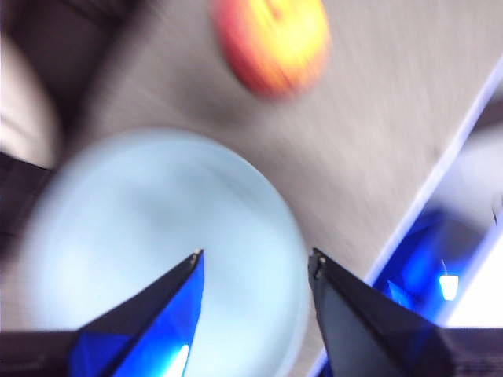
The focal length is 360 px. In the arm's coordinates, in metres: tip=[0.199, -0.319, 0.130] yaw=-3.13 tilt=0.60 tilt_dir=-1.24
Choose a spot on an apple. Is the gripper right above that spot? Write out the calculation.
Apple: pixel (273, 41)
Going straight down, the gripper lands at: (294, 261)
Error right in the picture ≈ -0.001 m
Error up in the picture ≈ 0.128 m
Picture right, in the arm's axes = (cos(yaw), sin(yaw)) = (cos(-3.13), sin(-3.13)) = (-1.000, -0.012)
Picture up, in the arm's axes = (-sin(yaw), cos(yaw)) = (0.012, -1.000)
Move = error right × picture right + error up × picture up = -0.001 × (-1.000, -0.012) + 0.128 × (0.012, -1.000) = (0.003, -0.128) m
Target = tip + move = (0.199, -0.319) + (0.003, -0.128) = (0.202, -0.447) m
Distance to move = √(0.003² + (-0.128)²) = 0.128 m
Lined up (within 0.02 m)? 0.128 ≥ 0.02, so no
